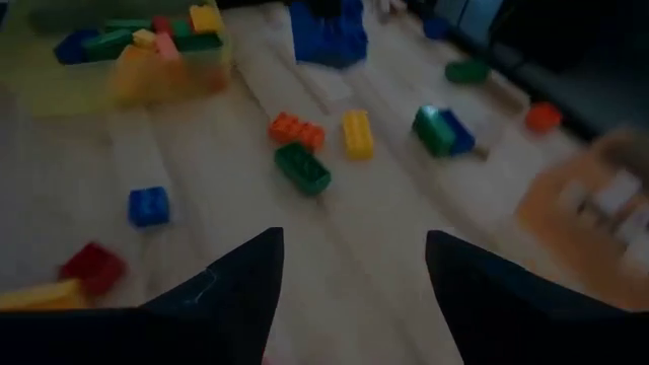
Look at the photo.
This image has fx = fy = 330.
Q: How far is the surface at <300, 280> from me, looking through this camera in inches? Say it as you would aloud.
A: twelve inches
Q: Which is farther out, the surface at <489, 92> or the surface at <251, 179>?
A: the surface at <489, 92>
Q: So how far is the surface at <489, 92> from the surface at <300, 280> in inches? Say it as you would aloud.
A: seventeen inches
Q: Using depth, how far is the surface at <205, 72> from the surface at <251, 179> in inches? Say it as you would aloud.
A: seven inches
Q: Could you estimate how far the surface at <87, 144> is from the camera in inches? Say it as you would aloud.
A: fifteen inches
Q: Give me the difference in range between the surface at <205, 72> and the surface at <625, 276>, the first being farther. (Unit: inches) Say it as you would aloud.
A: five inches
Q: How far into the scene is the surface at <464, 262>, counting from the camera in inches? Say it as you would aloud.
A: three inches
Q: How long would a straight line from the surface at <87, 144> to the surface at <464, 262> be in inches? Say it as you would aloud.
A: seventeen inches
